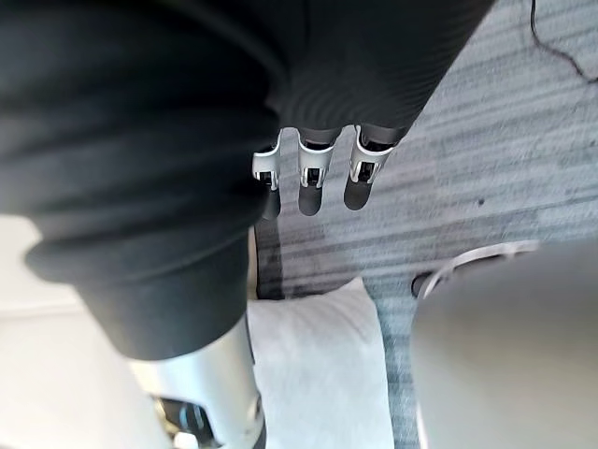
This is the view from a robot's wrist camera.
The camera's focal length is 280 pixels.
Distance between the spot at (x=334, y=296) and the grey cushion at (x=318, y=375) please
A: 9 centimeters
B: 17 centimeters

B

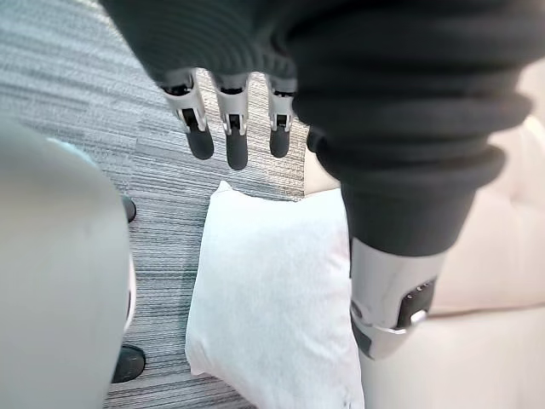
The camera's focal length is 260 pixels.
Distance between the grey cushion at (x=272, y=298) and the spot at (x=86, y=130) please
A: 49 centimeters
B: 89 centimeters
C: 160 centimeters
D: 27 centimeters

A

